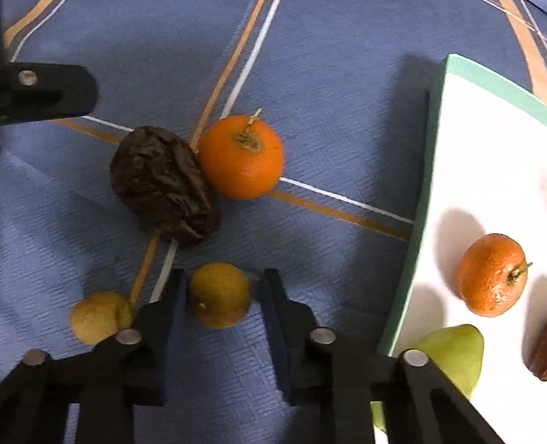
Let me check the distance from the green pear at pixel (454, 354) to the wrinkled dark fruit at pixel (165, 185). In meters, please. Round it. 0.13
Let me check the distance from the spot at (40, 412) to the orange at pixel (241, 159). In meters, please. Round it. 0.10
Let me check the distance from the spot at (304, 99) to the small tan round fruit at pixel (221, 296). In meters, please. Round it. 0.10
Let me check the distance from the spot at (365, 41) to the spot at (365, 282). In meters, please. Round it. 0.13
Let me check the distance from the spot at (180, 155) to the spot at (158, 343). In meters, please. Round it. 0.07
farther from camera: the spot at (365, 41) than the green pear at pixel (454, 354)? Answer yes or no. Yes
